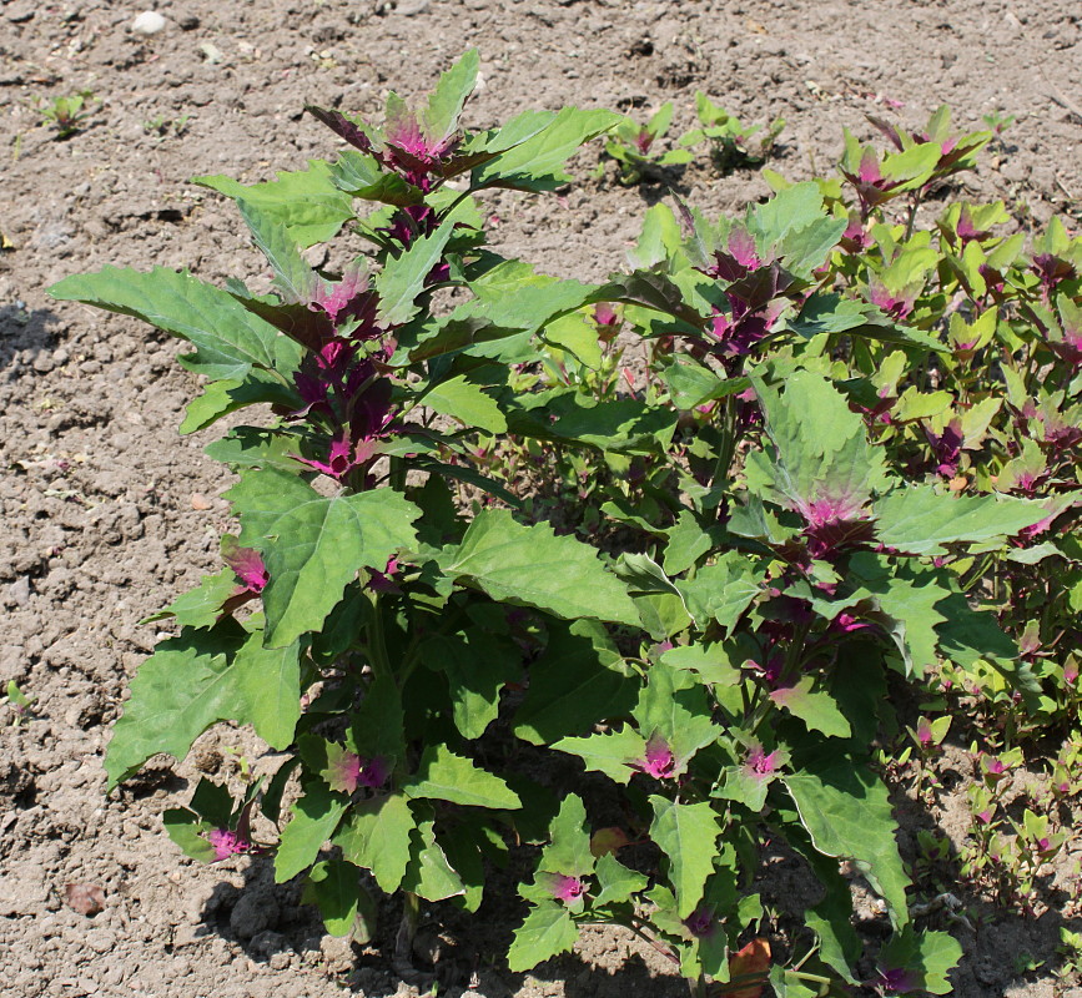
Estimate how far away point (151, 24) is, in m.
5.031
